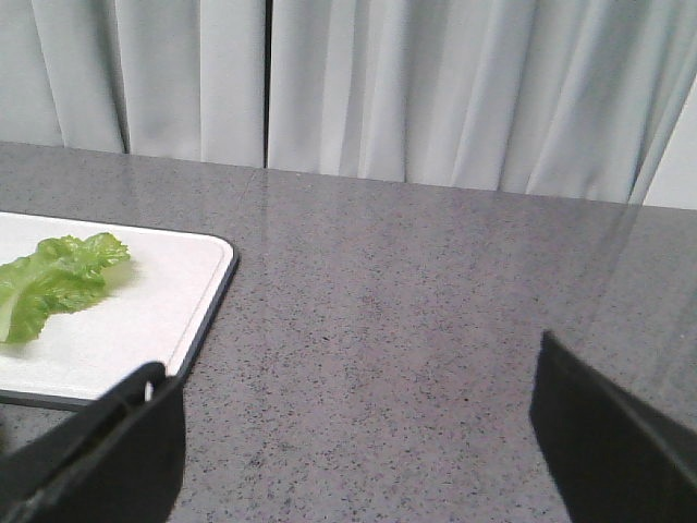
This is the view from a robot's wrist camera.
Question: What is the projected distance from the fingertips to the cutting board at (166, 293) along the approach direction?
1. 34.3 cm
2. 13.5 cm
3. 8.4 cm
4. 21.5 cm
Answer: 1.

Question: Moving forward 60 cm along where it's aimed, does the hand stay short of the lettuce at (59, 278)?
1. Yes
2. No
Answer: 2.

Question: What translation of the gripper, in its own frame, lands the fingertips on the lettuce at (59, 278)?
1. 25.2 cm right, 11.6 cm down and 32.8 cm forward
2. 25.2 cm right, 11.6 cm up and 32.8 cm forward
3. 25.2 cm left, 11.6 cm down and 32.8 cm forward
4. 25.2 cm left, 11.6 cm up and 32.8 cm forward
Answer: 3.

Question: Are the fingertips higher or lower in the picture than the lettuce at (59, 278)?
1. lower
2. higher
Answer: 1.

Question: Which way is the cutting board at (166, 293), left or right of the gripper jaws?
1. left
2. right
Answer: 1.

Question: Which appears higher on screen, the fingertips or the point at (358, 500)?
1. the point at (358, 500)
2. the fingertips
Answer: 2.

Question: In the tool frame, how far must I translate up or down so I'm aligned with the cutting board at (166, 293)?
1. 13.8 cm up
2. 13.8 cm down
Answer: 2.

